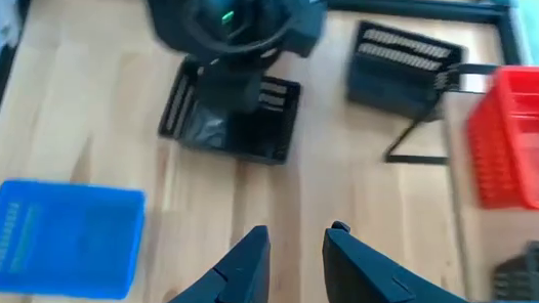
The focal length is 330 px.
Q1. Relative to the red basket at (x=528, y=123), is the gripper on the right?
A1. No

Q2. Is the red basket at (x=528, y=123) located up or down from the blue basket at (x=58, y=251), as seen in the picture?
A2. up

Q3. To reach the blue basket at (x=58, y=251), which way would the red basket at (x=528, y=123) need to slide across the image, right or left?
A3. left

